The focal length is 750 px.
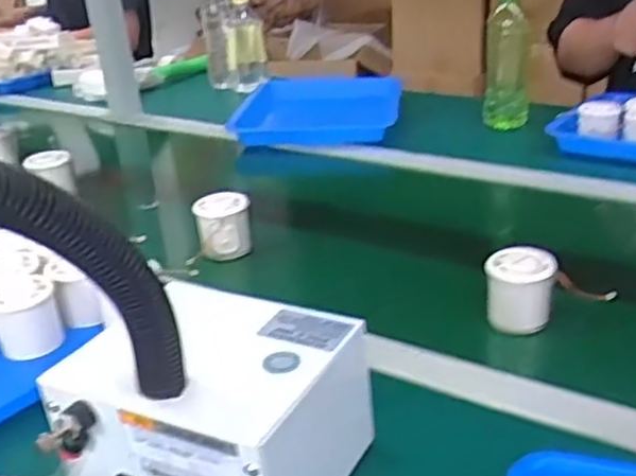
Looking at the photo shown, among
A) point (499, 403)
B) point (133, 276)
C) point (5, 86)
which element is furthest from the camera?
point (5, 86)

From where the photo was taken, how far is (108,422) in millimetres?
447

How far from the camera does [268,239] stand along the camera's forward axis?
827 millimetres

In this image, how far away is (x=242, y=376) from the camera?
0.446 meters

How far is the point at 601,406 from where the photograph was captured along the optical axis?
1.764 ft

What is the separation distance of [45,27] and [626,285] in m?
1.384

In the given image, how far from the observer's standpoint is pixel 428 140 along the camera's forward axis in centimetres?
134.8

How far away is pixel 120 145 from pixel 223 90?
24.1cm

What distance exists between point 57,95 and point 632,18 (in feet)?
3.775

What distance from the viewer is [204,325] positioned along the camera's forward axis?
50.0 cm

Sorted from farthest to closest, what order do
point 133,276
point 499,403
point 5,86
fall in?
point 5,86 → point 499,403 → point 133,276

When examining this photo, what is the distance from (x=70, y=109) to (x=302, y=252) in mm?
825

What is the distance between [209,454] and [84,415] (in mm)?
89

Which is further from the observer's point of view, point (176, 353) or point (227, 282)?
point (227, 282)

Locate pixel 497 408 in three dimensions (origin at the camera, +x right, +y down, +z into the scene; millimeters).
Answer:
(133, 127, 549)

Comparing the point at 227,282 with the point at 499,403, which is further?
the point at 227,282

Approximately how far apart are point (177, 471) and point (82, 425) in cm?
6.5

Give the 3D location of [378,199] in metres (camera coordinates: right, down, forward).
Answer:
(0.114, -0.071, 1.413)

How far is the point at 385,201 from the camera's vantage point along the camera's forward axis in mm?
1424

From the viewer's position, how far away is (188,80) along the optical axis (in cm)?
157.5

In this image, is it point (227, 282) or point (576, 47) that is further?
point (576, 47)

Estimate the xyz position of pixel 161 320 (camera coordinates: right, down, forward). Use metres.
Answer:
(-0.085, 0.045, 0.416)

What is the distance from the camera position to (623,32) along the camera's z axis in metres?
1.091
